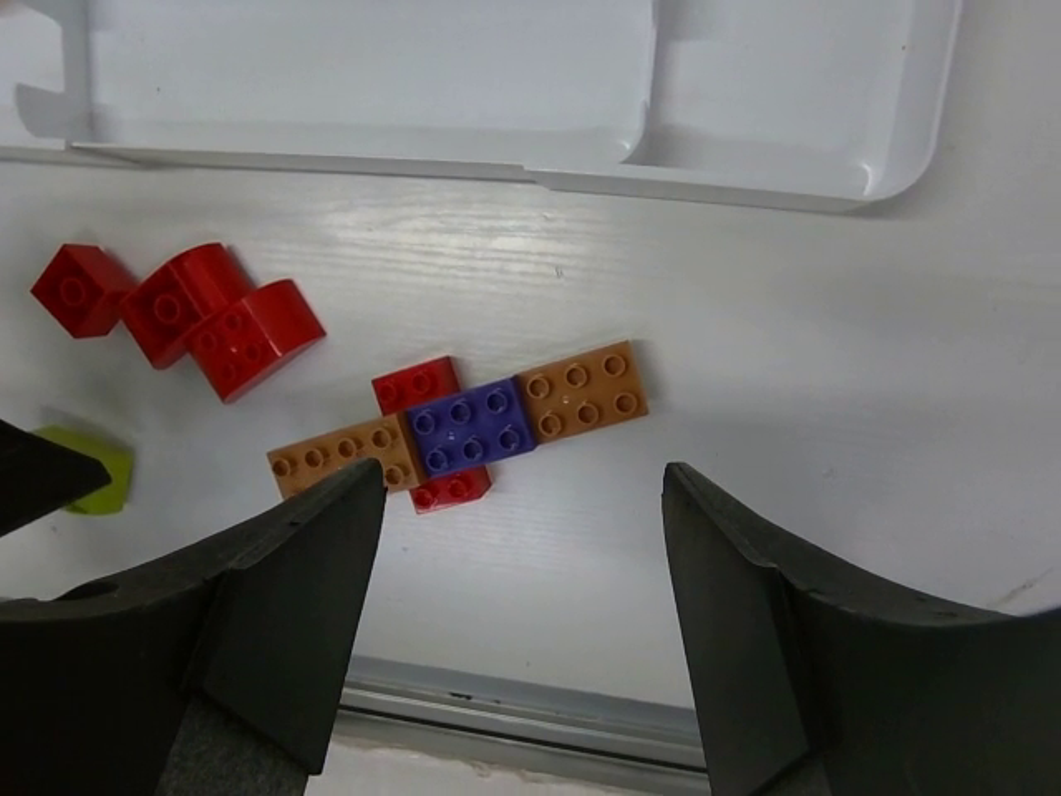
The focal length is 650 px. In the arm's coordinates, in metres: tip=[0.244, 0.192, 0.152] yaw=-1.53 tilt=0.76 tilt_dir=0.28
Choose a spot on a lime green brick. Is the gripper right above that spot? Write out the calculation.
Lime green brick: at (120, 456)
Going straight down, the gripper lands at: (596, 400)
Gap right in the image: about -0.245 m
Gap up in the image: about -0.040 m
Image right, in the arm's axes = (cos(yaw), sin(yaw)) = (cos(-1.53), sin(-1.53)) = (0.041, -0.999)
Image up, in the arm's axes = (-sin(yaw), cos(yaw)) = (0.999, 0.041)
Move = gap right * image right + gap up * image up = -0.245 * (0.041, -0.999) + (-0.040) * (0.999, 0.041) = (-0.050, 0.243) m
New position = tip + move = (0.244, 0.192) + (-0.050, 0.243) = (0.194, 0.435) m
Distance to move = sqrt((-0.050)^2 + 0.243^2) = 0.248 m
Lined up (within 0.02 m)? 0.248 >= 0.02, so no
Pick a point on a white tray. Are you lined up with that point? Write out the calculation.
White tray: at (775, 103)
Going straight down, the gripper lands at: (596, 400)
Gap right in the image: about 0.065 m
Gap up in the image: about 0.116 m
Image right, in the arm's axes = (cos(yaw), sin(yaw)) = (cos(-1.53), sin(-1.53)) = (0.041, -0.999)
Image up, in the arm's axes = (-sin(yaw), cos(yaw)) = (0.999, 0.041)
Move = gap right * image right + gap up * image up = 0.065 * (0.041, -0.999) + 0.116 * (0.999, 0.041) = (0.119, -0.060) m
New position = tip + move = (0.244, 0.192) + (0.119, -0.060) = (0.363, 0.132) m
Distance to move = sqrt(0.119^2 + (-0.060)^2) = 0.133 m
Lined up (within 0.02 m)? 0.133 >= 0.02, so no
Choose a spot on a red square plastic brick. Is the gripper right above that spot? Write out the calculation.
Red square plastic brick: at (83, 286)
Going straight down, the gripper lands at: (596, 400)
Gap right in the image: about -0.239 m
Gap up in the image: about 0.046 m
Image right, in the arm's axes = (cos(yaw), sin(yaw)) = (cos(-1.53), sin(-1.53)) = (0.041, -0.999)
Image up, in the arm's axes = (-sin(yaw), cos(yaw)) = (0.999, 0.041)
Move = gap right * image right + gap up * image up = -0.239 * (0.041, -0.999) + 0.046 * (0.999, 0.041) = (0.036, 0.241) m
New position = tip + move = (0.244, 0.192) + (0.036, 0.241) = (0.280, 0.433) m
Distance to move = sqrt(0.036^2 + 0.241^2) = 0.244 m
Lined up (within 0.02 m)? 0.244 >= 0.02, so no
